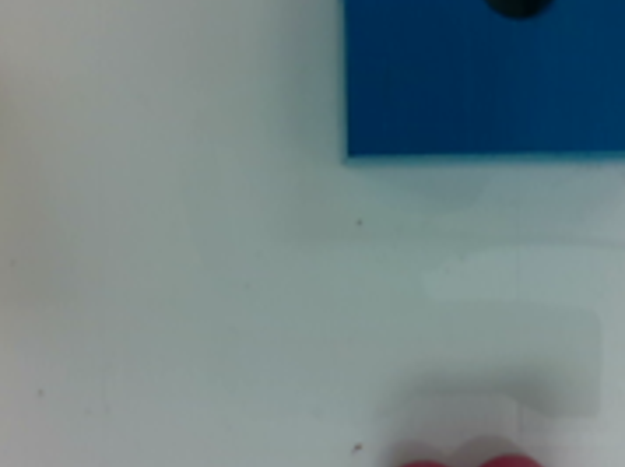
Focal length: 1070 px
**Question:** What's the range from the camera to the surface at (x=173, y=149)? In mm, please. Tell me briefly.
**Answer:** The distance between the lens and the surface at (x=173, y=149) is 225 millimeters.

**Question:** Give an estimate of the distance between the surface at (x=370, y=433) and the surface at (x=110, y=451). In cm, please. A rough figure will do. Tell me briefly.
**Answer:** The distance from the surface at (x=370, y=433) to the surface at (x=110, y=451) is 5 centimeters.

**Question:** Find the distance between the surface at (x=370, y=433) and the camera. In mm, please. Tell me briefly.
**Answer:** The surface at (x=370, y=433) appears at a camera distance of 225 millimeters.

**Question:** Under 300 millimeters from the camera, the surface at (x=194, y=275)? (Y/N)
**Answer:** Y

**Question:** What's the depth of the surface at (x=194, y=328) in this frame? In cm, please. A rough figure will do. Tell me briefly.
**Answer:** The range from the camera to the surface at (x=194, y=328) is 22 centimeters.

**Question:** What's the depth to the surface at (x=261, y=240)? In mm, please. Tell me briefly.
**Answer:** Measured from the camera, the surface at (x=261, y=240) is 225 millimeters away.

